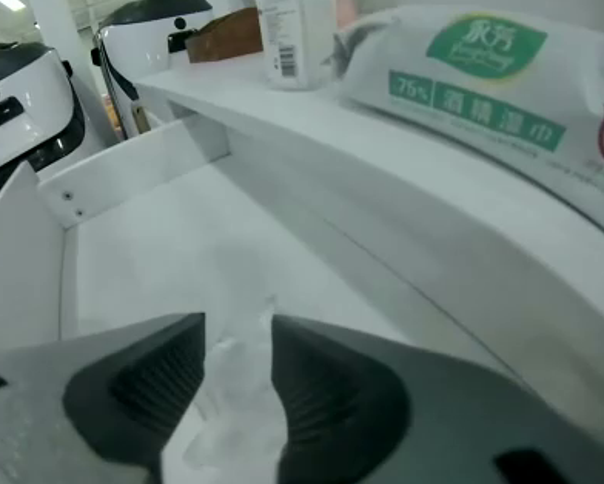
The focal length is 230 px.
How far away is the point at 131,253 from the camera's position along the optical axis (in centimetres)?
20.8

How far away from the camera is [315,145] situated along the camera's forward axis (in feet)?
0.320

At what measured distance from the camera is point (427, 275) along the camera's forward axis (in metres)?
0.175

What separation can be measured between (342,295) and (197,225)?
16.4cm

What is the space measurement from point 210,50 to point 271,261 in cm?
53.0

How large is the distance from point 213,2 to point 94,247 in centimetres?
131.7

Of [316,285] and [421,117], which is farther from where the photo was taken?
[316,285]

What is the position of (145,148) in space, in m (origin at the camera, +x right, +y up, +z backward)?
(-0.203, 0.121, -0.244)

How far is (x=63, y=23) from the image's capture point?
480 mm

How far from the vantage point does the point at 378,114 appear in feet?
0.362

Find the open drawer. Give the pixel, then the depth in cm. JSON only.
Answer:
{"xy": [165, 252], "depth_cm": 21.3}

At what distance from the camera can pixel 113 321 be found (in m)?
0.160

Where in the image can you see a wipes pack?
(512,90)

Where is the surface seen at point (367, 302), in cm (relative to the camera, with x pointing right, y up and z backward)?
(5.1, -4.7, -18.3)

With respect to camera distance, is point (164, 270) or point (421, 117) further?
point (164, 270)

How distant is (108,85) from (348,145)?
1.288 m

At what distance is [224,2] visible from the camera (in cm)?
69.9

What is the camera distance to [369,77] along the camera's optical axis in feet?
0.296

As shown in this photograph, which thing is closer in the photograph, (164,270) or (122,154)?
(164,270)
